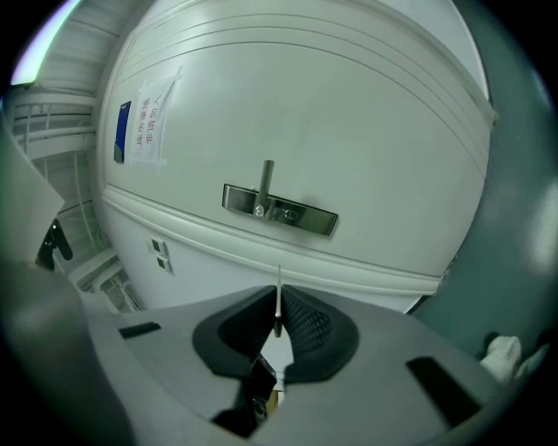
What's the distance from my viewpoint to point <341, 246> (cm)?

37.9

Identify whichever of point <370, 192> and point <191, 250> lies farther from the camera.

point <191, 250>

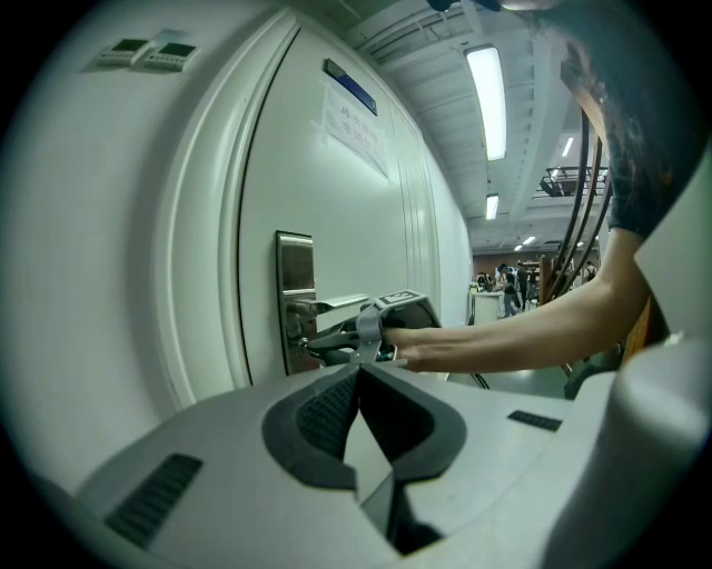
What's the distance from my viewpoint to point <388, 308> (cm)?

20.8

Identify whichever of point <442, 166> and point <474, 261> lies farther from the camera.

point <474, 261>

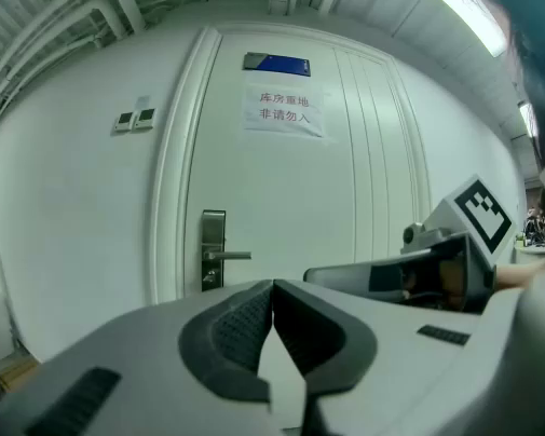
What's the distance from my viewpoint to point <376, 258> (cm)?

53.1

Identify whichever of point <169, 311> and point <219, 159> lies farther from the camera.

point <219, 159>

